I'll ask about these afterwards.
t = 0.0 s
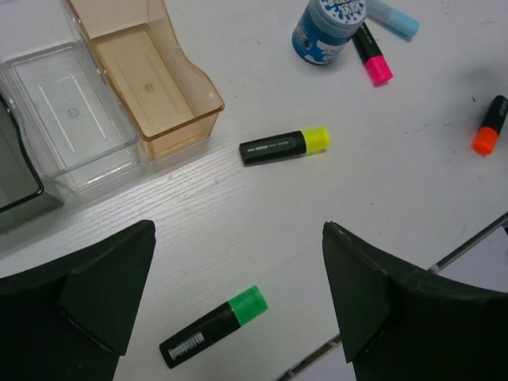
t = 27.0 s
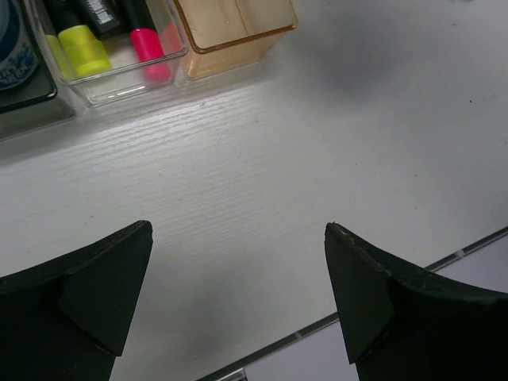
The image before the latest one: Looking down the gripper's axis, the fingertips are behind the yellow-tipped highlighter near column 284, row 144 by 18 centimeters.
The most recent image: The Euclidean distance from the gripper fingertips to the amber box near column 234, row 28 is 20 centimeters.
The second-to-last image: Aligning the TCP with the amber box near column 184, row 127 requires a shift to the left.
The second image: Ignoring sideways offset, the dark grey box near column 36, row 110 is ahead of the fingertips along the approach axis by 8 centimeters.
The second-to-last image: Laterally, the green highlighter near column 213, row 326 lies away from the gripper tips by 3 centimeters left.
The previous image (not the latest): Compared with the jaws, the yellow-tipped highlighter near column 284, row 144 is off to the right.
